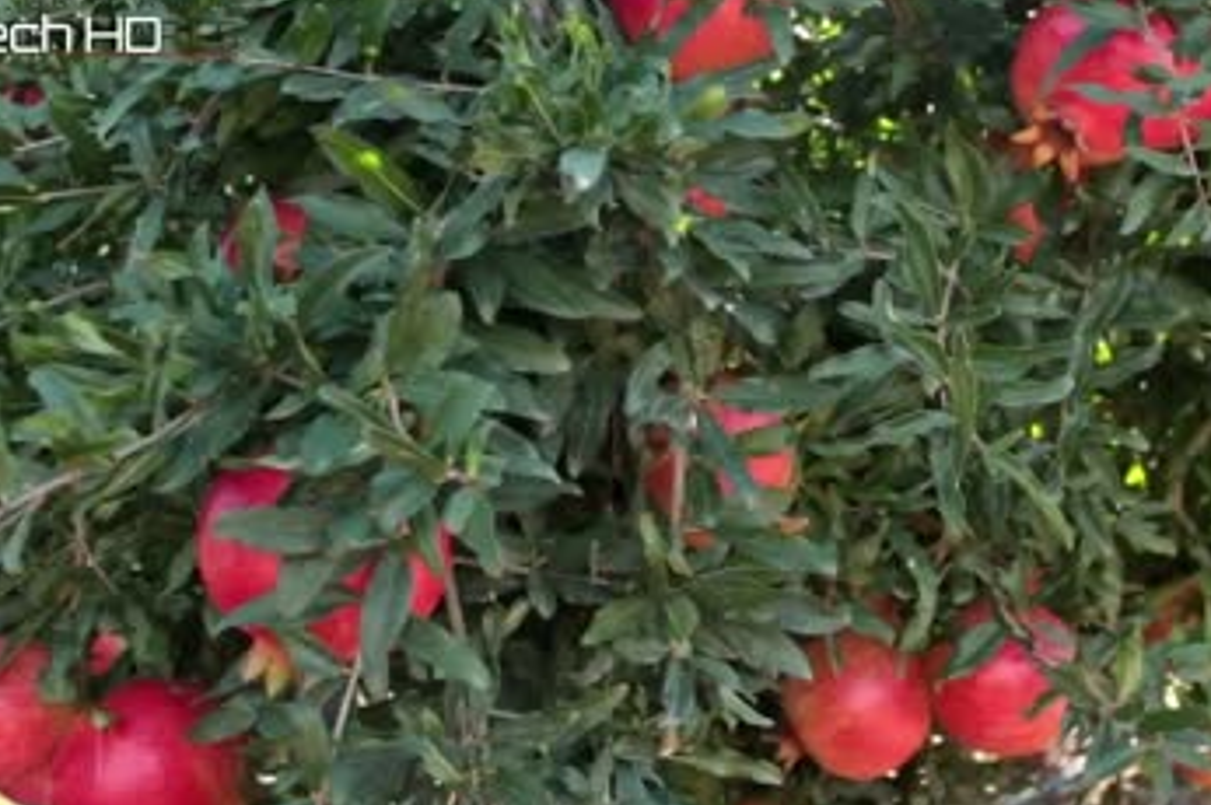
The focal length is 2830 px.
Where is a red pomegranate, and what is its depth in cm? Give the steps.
Position in the image: (264, 572)
Endpoints: (197, 530), (428, 614)
Size in the image = sqrt((428 - 197)**2 + (614 - 530)**2) = 246 px
Physical size ~ 10.4 cm
Depth = focal length * physical size / size in the image = 2830 * 10.4 / 246 = 119.6 cm
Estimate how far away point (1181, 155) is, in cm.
141.0
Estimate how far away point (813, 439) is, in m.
1.369
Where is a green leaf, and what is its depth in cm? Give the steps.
Position in the image: (565, 292)
Endpoints: (512, 271), (642, 316)
Size in the image = sqrt((642 - 512)**2 + (316 - 271)**2) = 138 px
Physical size ~ 5.9 cm
Depth = focal length * physical size / size in the image = 2830 * 5.9 / 138 = 121.0 cm
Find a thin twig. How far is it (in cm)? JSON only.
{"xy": [75, 477], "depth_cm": 114.5}
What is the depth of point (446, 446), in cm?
111.5
